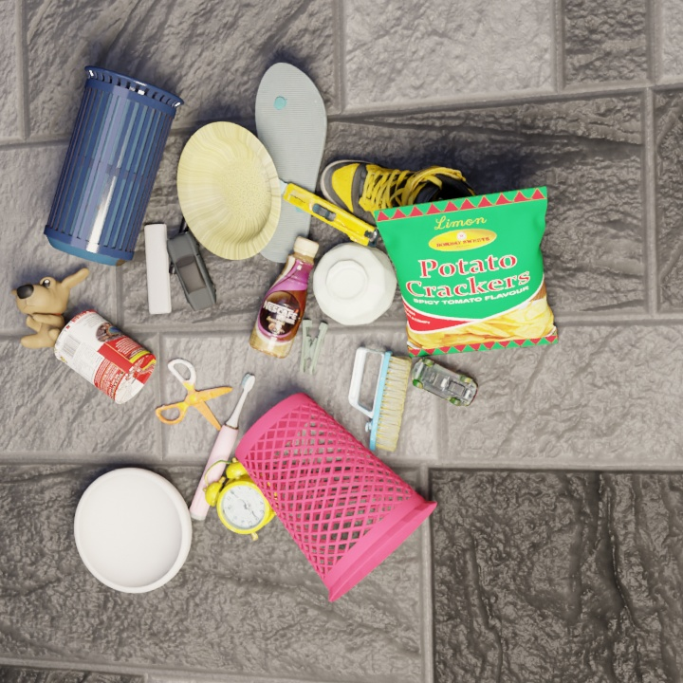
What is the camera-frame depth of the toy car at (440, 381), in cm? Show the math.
Edge pixels: (412, 367), (475, 397)
True size parallel to the image plane ~ 9.3 cm
Size in the image = sqrt((475 - 412)**2 + (397 - 367)**2) = 70 px
Focal length ~ 870 px
Depth = focal length * true size / size in the image = 870 * 9.3 / 70 = 115.6 cm
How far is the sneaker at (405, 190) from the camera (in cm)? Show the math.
Edge pixels: (319, 181), (474, 193)
True size parallel to the image plane ~ 20.2 cm
Size in the image = sqrt((474 - 319)**2 + (193 - 181)**2) = 155 px
Depth = focal length * true size / size in the image = 870 * 20.2 / 155 = 113.4 cm
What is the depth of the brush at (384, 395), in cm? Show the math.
Edge pixels: (387, 350), (370, 449)
True size parallel to the image plane ~ 13.5 cm
Size in the image = sqrt((387 - 370)**2 + (449 - 350)**2) = 100 px
Depth = focal length * true size / size in the image = 870 * 13.5 / 100 = 117.5 cm
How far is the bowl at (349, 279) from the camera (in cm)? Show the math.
Edge pixels: (312, 283), (397, 283)
True size parallel to the image plane ~ 11.5 cm
Size in the image = 397 - 312 = 85 px
Depth = focal length * true size / size in the image = 870 * 11.5 / 85 = 117.7 cm
